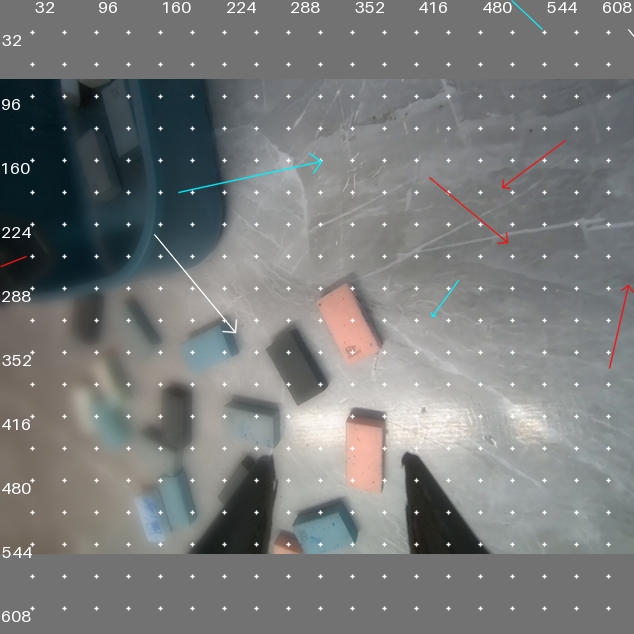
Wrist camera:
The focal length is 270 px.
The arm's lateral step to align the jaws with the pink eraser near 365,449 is 16 mm to the right.
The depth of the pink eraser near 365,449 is 180 mm.
